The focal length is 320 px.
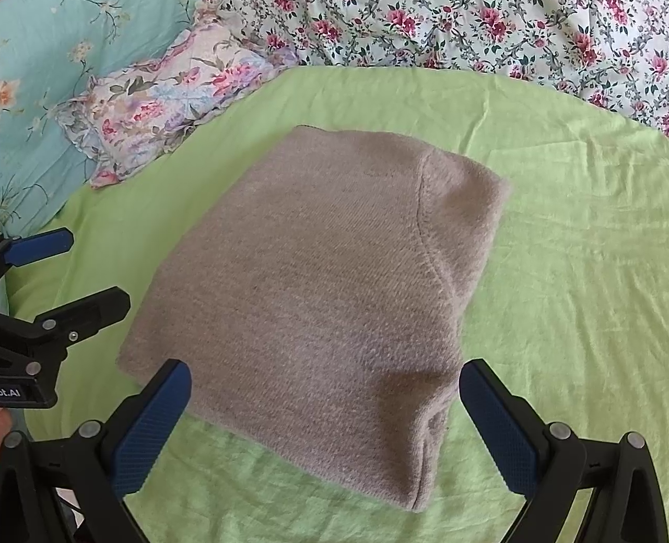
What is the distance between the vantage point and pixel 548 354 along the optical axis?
18.2 centimetres

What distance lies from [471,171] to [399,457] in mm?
220

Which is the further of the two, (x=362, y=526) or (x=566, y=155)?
(x=566, y=155)

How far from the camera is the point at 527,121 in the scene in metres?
0.32

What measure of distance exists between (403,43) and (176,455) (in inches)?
23.76

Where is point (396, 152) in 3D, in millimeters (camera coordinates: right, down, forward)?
(55, -104, 264)

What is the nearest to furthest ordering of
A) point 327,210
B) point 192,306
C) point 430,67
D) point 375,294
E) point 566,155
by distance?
point 375,294 < point 192,306 < point 327,210 < point 566,155 < point 430,67

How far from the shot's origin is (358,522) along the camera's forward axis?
0.14m

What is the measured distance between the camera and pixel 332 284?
0.583ft

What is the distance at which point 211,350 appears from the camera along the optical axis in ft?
0.59

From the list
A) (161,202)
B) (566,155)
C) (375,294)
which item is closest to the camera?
(375,294)

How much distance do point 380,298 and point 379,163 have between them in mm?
145

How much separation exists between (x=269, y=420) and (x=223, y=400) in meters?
0.03

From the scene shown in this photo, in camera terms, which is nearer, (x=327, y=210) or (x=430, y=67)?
(x=327, y=210)

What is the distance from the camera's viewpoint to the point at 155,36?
0.45 meters

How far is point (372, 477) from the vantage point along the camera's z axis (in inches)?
5.22

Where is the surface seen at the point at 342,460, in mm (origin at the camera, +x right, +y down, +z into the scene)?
(5, 94, 140)

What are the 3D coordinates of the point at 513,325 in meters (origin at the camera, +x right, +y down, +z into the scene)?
(0.128, 0.038, 0.201)

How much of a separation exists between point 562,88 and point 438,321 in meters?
0.47

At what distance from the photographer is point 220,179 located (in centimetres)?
37.9

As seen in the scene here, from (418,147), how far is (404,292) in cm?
15.6

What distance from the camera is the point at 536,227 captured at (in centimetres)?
25.0

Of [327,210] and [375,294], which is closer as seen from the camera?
[375,294]
